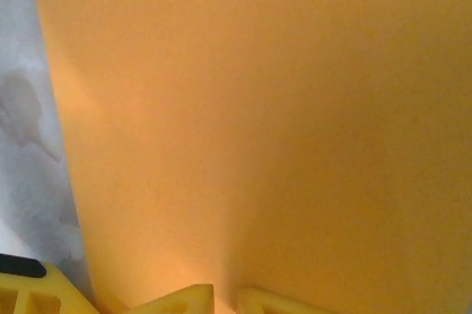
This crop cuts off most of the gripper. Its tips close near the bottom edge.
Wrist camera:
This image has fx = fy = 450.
how far left or right do the fingers have to go to be in line with the paper at column 309, row 137
Roughly 1.1 cm right.

Estimate depth: the paper at column 309, row 137.
I'd estimate 6.6 cm.

need the TCP aimed at the paper at column 309, row 137, camera frame up or down?
That's a move up.

